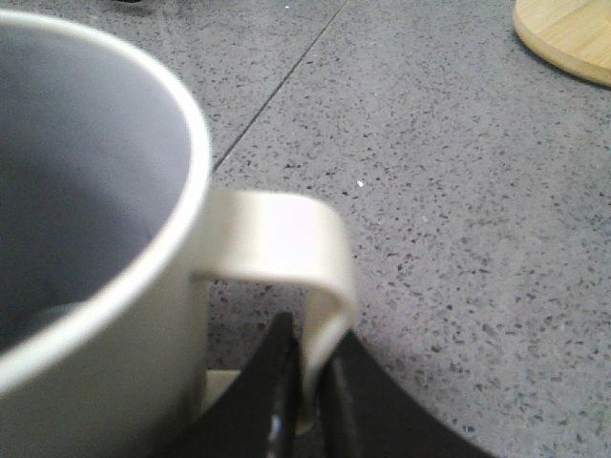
Range to the white handle at 286,239 in mm? Leave out the unit.

81

How far does the spot at pixel 75,384 lie from the point of view of this shot in mm? Leave out the unit.

61

The spot at pixel 481,408 vs the spot at pixel 312,65, which is nearer the lens?

spot at pixel 481,408

how far the spot at pixel 312,65 from the white handle at 286,239
Measure in mm. Leave out the unit.

212

